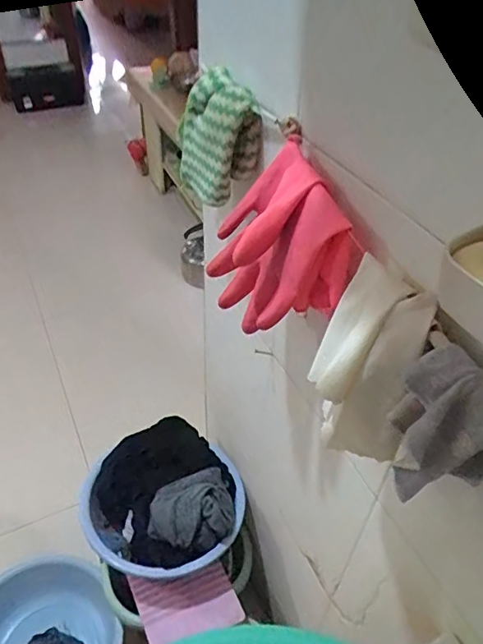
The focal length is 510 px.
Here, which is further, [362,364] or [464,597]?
[464,597]

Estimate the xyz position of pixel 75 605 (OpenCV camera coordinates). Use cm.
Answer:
(-38.6, 65.8, 118.6)

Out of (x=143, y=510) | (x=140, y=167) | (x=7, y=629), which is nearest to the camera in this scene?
(x=143, y=510)

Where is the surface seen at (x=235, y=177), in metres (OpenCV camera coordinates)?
(-0.007, -0.175, 0.617)

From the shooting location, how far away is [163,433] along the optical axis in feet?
3.525

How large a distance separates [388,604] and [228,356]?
56.1 cm

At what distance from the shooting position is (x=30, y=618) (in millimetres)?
1166

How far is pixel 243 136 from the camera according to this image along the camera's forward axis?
1.889 ft

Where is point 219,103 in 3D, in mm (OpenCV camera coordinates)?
(-25, -250, 586)

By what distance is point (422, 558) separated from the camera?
1.779 ft

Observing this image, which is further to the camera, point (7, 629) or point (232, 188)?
point (7, 629)

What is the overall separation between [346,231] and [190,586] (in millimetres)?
849

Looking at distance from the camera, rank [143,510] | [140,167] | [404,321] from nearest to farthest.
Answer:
[404,321]
[143,510]
[140,167]

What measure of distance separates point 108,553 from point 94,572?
30.1 cm

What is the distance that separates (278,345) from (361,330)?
31.0 cm

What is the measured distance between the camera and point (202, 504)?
3.075 feet

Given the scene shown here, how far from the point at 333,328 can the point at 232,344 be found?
645 millimetres

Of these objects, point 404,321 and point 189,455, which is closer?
point 404,321

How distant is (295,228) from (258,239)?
36mm

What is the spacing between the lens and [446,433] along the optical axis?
364 millimetres

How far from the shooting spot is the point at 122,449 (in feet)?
3.444

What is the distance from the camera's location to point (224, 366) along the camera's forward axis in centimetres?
109.0

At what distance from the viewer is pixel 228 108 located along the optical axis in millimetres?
564
